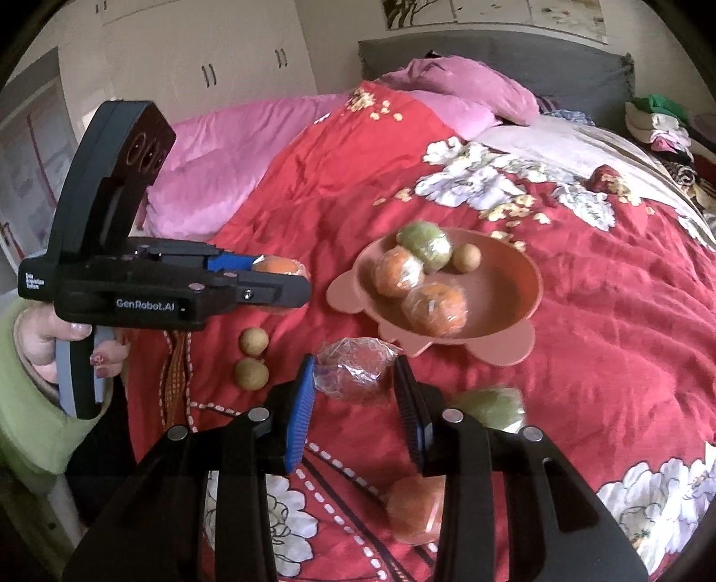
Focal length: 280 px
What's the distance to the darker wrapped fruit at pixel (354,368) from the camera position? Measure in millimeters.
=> About 107 millimeters
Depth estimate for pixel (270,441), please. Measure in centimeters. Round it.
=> About 7 centimeters
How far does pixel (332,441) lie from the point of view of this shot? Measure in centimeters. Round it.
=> About 15 centimeters
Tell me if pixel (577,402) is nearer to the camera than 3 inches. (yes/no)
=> No
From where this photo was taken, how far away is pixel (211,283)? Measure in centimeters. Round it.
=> About 11 centimeters
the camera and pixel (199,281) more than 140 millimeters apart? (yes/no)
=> No
